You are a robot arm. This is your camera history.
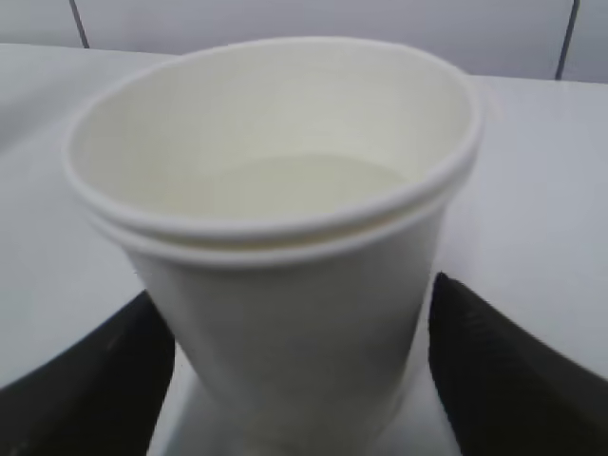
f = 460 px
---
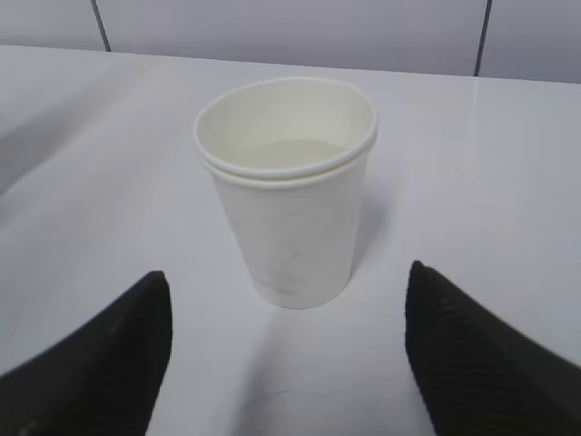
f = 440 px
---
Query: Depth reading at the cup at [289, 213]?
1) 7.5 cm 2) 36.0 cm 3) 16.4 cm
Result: 3) 16.4 cm
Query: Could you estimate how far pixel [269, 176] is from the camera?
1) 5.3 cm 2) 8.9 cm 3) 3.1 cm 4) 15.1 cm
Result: 4) 15.1 cm
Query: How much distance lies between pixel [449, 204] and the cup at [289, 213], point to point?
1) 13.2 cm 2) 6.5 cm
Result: 1) 13.2 cm
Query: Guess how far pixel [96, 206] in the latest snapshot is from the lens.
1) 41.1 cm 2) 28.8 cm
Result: 2) 28.8 cm
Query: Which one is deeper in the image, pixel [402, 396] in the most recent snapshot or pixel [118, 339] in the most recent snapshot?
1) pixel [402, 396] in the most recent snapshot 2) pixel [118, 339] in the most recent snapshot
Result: 1) pixel [402, 396] in the most recent snapshot
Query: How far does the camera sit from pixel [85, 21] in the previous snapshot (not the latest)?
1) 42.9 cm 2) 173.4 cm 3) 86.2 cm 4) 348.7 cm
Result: 1) 42.9 cm
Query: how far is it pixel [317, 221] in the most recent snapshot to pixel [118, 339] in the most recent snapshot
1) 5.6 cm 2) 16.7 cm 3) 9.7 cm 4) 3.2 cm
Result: 3) 9.7 cm
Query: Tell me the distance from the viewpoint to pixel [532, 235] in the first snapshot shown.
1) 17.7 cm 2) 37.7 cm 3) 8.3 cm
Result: 1) 17.7 cm
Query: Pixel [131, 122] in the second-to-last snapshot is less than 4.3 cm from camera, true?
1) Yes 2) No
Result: 2) No
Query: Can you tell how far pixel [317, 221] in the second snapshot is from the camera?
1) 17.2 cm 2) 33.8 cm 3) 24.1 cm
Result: 1) 17.2 cm
